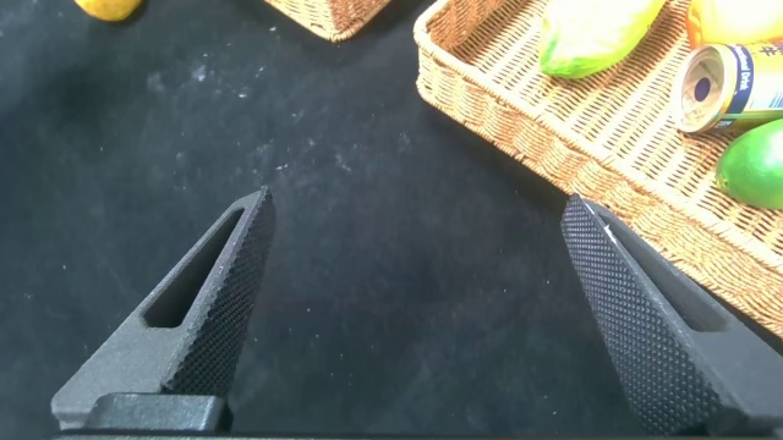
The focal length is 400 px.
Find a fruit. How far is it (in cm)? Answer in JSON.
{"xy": [749, 179], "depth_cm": 27.6}
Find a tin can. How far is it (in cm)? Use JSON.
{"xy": [727, 93], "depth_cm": 28.1}
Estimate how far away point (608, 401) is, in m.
0.274
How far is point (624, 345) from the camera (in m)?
0.094
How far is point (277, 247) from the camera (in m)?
0.341
